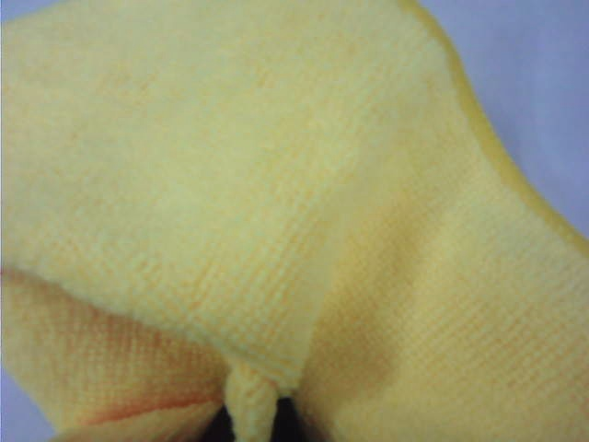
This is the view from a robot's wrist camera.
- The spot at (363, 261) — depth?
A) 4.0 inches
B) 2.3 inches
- A
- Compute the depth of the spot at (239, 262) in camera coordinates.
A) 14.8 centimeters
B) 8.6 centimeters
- B
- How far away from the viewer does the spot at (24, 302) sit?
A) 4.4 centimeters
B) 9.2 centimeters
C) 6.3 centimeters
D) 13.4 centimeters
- B
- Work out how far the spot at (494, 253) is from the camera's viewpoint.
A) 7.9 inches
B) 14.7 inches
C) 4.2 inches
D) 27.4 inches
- C
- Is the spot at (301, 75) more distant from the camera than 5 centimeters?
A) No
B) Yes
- B
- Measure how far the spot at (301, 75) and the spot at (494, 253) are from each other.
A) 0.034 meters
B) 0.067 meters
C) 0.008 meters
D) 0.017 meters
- B
